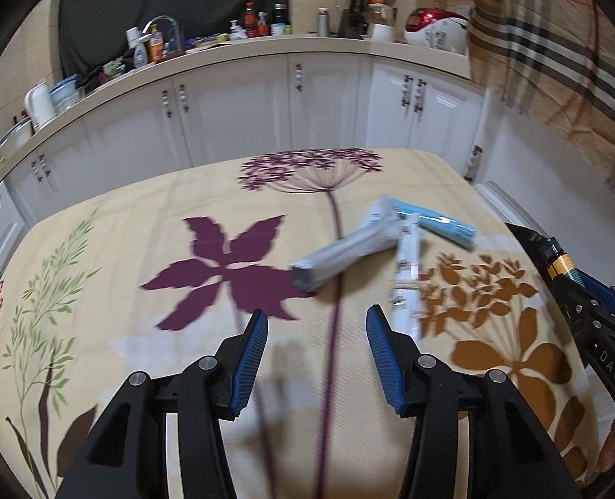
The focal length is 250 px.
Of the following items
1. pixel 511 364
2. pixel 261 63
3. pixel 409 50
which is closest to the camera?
pixel 511 364

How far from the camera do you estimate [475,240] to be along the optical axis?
0.611 feet

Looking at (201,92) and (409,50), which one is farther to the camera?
(201,92)

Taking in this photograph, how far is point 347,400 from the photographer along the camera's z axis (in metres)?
0.11

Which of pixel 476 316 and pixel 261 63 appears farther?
pixel 261 63

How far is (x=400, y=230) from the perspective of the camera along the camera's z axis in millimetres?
174

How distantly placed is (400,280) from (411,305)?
1.9 cm

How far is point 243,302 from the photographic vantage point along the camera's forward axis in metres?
0.16

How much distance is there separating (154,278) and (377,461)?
0.20 m

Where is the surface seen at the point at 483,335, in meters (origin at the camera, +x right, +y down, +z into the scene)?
(0.117, 0.058, 0.129)

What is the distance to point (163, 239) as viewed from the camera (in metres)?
0.20

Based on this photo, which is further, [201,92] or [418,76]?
[201,92]

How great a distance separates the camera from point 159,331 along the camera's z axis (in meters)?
0.14

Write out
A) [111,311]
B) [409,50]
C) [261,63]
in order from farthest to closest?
[261,63] → [409,50] → [111,311]

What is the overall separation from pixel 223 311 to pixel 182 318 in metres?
0.03

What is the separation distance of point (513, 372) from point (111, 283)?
1.043ft

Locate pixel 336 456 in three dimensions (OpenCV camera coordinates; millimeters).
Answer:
(13, 104, 93)

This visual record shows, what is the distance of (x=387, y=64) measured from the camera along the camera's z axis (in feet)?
2.34

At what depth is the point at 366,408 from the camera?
11.0 cm

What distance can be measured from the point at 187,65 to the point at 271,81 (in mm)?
330

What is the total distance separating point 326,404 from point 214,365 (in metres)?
0.07

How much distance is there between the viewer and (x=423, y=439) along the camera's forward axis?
4.4 cm

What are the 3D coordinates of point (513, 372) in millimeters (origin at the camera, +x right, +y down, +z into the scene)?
(136, 81, 107)
